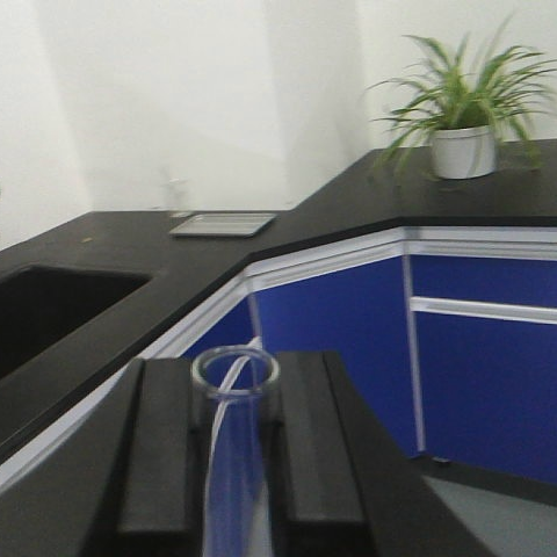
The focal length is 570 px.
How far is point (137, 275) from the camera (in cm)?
120.0
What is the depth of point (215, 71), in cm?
140.1
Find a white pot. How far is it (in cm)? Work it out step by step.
Pixel: (464, 153)
Edge pixels: (461, 129), (466, 177)
Size in the image = √((466 − 461)² + (177 − 129)²) = 48 px
Actual size ≈ 12.5 cm
Depth = focal length × actual size / size in the image = 570 × 12.5 / 48 = 148.4 cm
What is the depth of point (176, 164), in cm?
157.4
